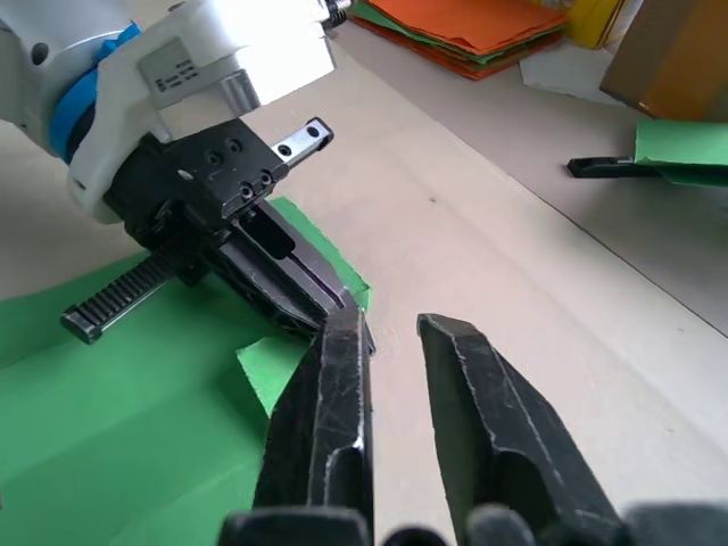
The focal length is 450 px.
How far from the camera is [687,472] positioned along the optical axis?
0.161 metres

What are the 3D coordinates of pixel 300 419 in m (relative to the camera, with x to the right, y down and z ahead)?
(-0.009, 0.021, 0.064)

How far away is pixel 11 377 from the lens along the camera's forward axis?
163 millimetres

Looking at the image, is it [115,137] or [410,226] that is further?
[410,226]

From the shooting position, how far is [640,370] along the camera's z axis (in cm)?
18.9

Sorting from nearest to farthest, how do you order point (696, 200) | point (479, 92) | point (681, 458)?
1. point (681, 458)
2. point (696, 200)
3. point (479, 92)

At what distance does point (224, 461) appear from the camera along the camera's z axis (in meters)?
0.153

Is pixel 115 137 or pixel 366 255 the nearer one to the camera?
pixel 115 137

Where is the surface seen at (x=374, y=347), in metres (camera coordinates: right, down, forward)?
(0.004, 0.032, 0.187)

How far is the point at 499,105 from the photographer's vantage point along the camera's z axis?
333 mm

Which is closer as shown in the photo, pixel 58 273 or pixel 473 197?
pixel 58 273

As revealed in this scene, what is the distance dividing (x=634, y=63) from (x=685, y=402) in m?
0.268

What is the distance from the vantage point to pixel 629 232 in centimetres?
25.0

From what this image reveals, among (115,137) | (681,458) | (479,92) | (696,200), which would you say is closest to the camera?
(115,137)

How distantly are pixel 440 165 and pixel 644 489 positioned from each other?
7.63 inches

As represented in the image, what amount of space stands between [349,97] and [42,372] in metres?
0.248

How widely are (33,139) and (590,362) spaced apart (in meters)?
0.244

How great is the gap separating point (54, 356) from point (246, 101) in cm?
13.1

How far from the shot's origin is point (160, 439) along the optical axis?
15.4 centimetres

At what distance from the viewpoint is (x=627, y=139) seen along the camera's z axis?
1.038ft

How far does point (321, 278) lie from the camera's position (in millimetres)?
179

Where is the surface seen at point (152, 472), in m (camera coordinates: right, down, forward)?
(-0.071, 0.067, 0.147)

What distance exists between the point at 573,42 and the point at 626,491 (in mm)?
402
